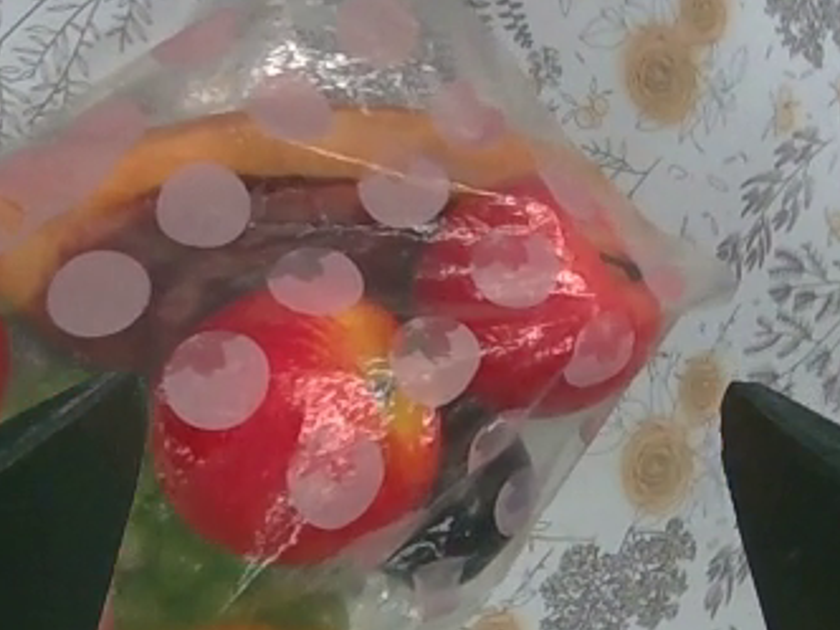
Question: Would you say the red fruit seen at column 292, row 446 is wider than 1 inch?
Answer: yes

